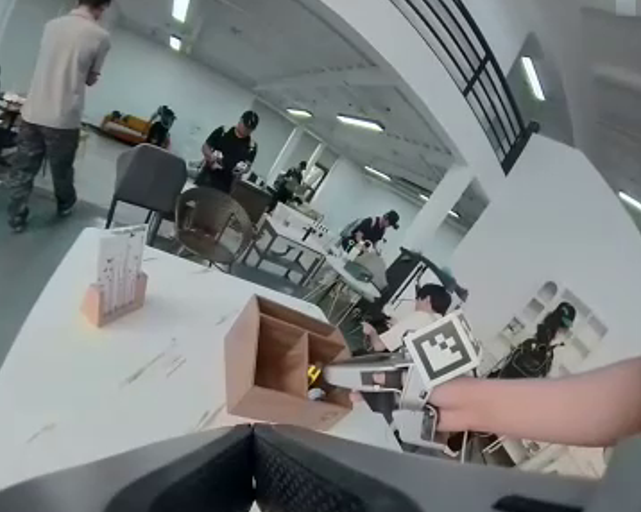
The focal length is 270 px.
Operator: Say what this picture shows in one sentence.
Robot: A person's arm is holding a gripper device with a black-and-white square marker over a divided brown box on a white table, with several people in the room behind.
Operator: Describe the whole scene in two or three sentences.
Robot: The view is tilted and looks across a white marble-patterned table holding a small stand with a card and an open brown box with compartments, into which a hand-held gripper is reaching. Behind the table are chairs and several people, some in dark clothes and caps, standing or working around other tables. The room is bright, with white walls, ceiling lights and a black railing above.
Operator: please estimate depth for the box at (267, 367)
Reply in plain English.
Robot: I'd estimate 0.45 m.
